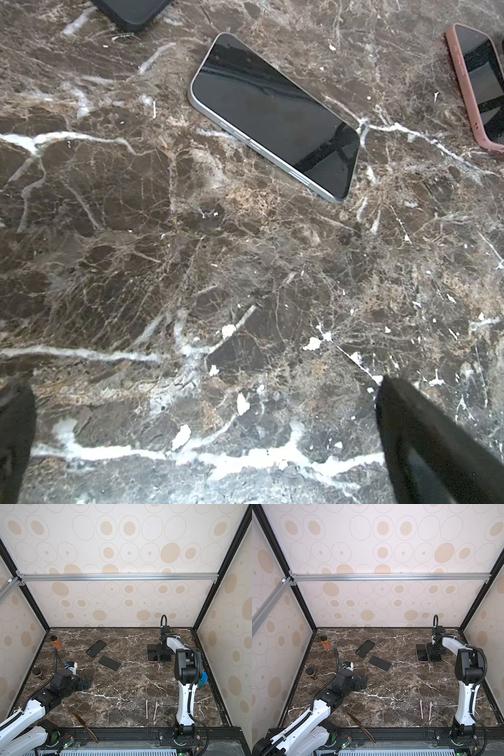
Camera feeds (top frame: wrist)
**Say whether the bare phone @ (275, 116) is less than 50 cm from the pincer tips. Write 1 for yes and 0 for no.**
1

